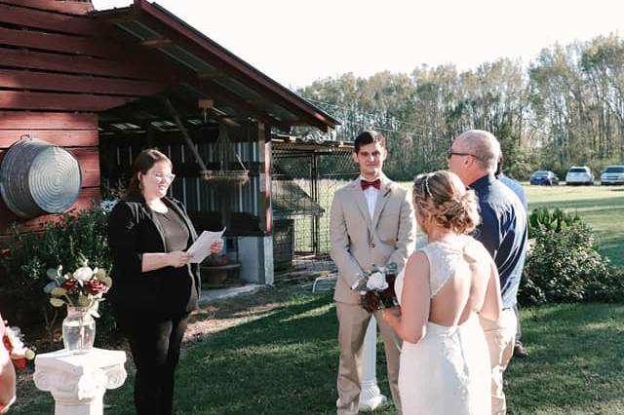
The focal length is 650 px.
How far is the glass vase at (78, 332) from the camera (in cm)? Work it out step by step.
Edges: (78, 306), (78, 353)
Physical size: about 24.9 cm
Apparent size = 353 - 306 = 47 px
Distance = focal length * physical size / apparent size = 650 * 24.9 / 47 = 344.4 cm
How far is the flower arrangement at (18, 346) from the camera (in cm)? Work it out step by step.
Edges: (5, 330), (27, 364)
Physical size: about 16.8 cm
Apparent size = sqrt((27 - 5)^2 + (364 - 330)^2) = 40 px
Distance = focal length * physical size / apparent size = 650 * 16.8 / 40 = 273.0 cm
